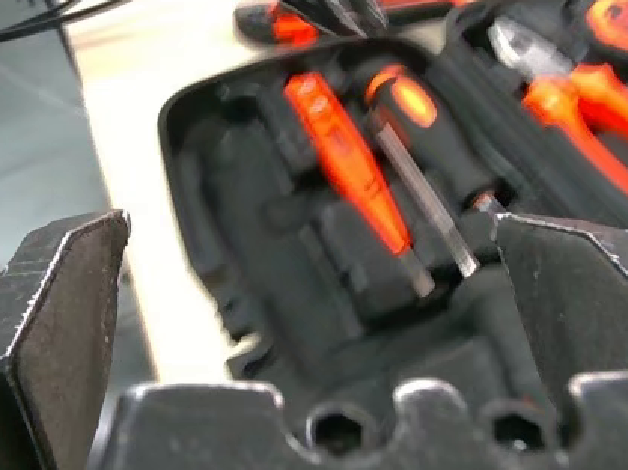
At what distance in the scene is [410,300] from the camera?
0.724 feet

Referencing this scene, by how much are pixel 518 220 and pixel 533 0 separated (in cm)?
26.0

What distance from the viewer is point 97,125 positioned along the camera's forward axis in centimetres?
30.4

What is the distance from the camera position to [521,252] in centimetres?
9.6

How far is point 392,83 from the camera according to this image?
278 millimetres

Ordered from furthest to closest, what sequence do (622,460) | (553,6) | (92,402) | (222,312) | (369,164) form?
(553,6)
(369,164)
(222,312)
(92,402)
(622,460)

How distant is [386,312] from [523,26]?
17.6 centimetres

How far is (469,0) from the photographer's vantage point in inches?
13.34

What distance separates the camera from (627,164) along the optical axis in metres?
0.255

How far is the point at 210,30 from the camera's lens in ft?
1.131

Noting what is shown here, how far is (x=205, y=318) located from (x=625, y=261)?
0.175 m

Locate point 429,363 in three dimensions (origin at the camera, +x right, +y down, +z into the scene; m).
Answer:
(0.038, 0.042, 0.202)

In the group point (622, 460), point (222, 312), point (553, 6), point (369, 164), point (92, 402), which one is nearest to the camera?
point (622, 460)

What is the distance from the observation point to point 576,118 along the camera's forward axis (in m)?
0.268

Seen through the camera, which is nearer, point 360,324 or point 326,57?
point 360,324

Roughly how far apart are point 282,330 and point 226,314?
0.025 meters

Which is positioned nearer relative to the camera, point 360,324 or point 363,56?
point 360,324

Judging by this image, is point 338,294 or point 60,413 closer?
point 60,413

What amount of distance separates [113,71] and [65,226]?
277 mm

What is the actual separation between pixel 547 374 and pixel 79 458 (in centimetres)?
6.5

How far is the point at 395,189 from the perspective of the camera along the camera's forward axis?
0.250 m

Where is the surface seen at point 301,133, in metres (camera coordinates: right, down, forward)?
(-0.005, -0.046, 0.268)

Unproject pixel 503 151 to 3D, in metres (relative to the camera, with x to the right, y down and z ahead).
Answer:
(0.079, -0.035, 0.254)
